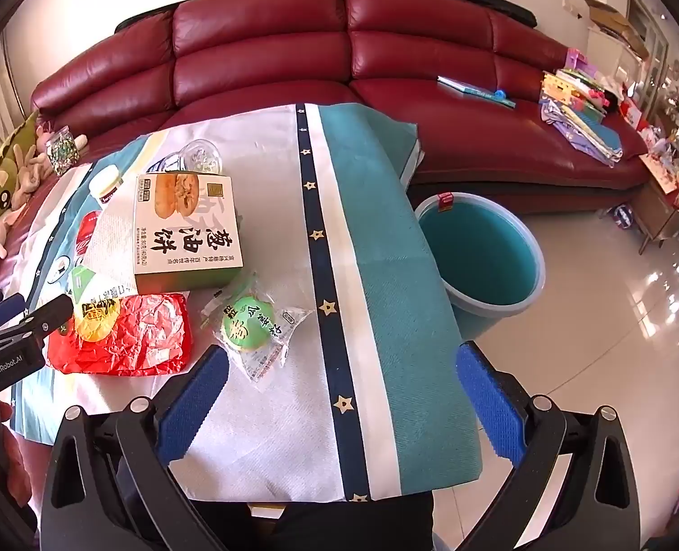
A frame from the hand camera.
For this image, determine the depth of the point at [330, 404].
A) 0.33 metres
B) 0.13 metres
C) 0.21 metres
C)
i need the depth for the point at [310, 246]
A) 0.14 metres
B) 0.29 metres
B)
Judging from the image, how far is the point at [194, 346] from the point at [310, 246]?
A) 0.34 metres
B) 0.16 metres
B)
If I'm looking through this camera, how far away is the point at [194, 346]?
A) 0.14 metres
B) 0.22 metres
B)
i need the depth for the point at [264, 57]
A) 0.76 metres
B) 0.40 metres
A)
